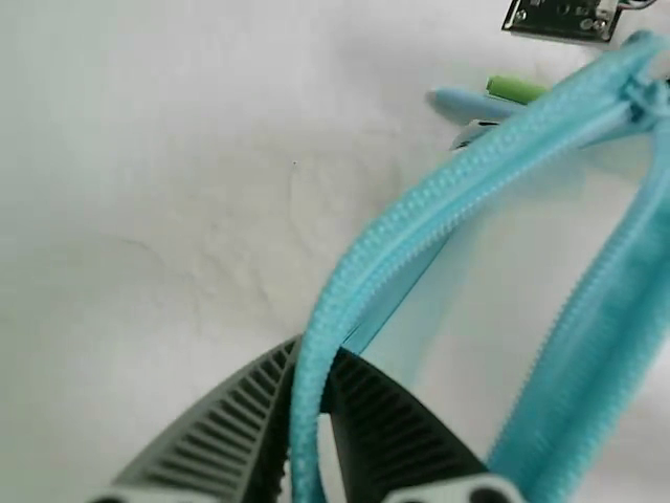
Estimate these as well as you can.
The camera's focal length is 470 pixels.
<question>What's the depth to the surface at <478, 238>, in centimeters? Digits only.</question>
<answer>28.9</answer>
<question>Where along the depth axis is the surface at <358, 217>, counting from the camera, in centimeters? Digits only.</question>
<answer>29.1</answer>
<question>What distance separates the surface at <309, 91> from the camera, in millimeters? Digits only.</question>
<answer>297</answer>
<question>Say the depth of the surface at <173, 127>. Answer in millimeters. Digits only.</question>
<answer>300</answer>
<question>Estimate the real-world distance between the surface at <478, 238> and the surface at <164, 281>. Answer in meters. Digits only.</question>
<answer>0.195</answer>
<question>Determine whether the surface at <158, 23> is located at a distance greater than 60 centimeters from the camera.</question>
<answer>no</answer>
